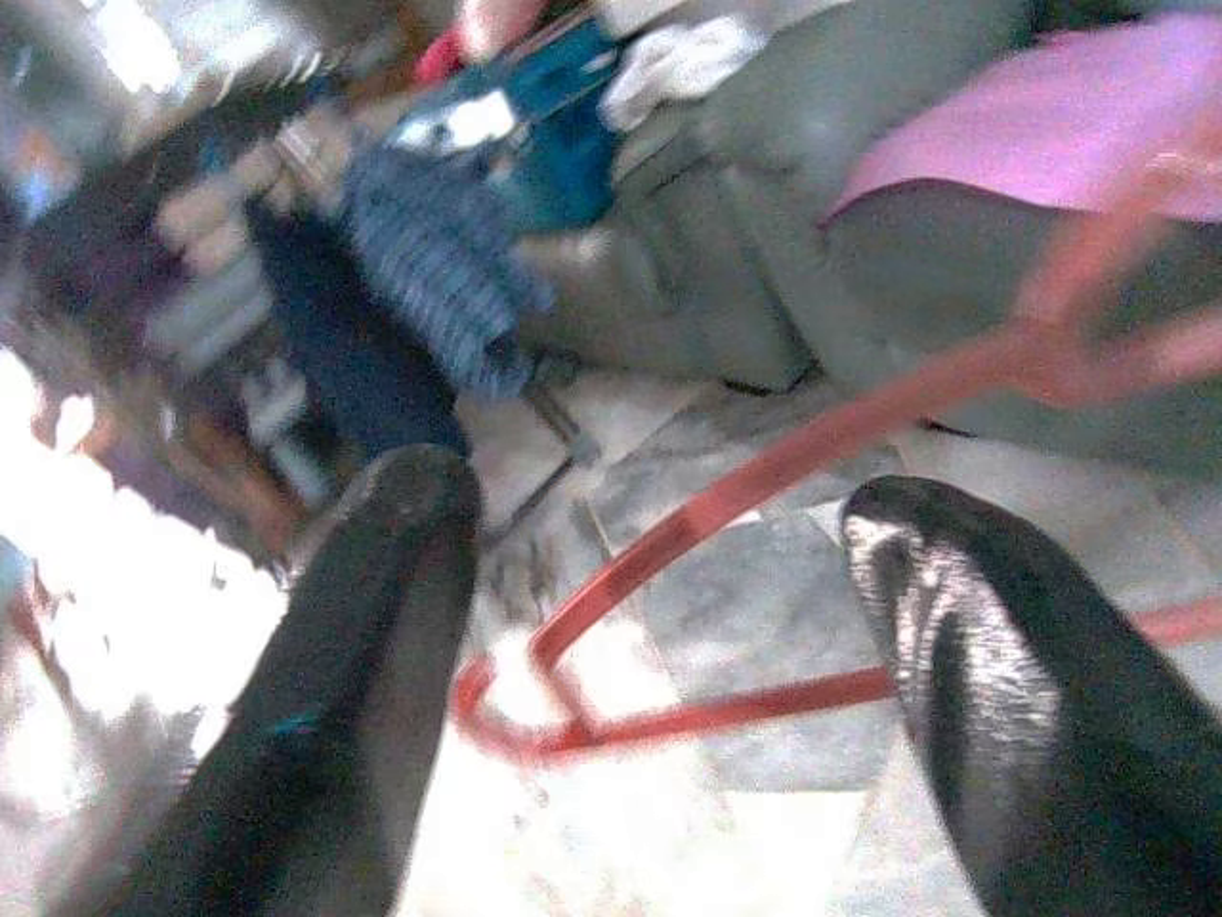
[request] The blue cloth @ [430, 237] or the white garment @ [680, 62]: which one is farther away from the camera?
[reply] the white garment
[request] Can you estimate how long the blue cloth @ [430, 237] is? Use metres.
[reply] about 0.328m
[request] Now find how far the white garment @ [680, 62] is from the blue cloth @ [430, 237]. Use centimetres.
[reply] about 43.5cm
